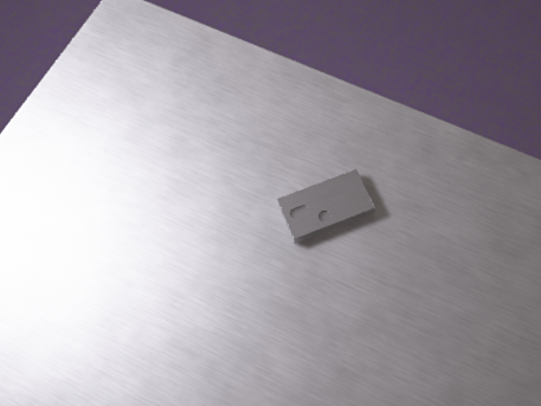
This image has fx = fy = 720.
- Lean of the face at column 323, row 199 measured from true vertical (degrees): 90
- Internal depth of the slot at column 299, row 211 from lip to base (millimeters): 4
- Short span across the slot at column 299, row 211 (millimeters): 15
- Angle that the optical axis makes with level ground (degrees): 67
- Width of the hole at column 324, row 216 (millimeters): 17
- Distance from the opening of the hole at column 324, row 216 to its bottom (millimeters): 4
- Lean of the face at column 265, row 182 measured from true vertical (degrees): 90
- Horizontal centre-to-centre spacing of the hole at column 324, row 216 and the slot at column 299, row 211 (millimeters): 34
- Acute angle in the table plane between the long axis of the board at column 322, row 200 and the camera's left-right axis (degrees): 21
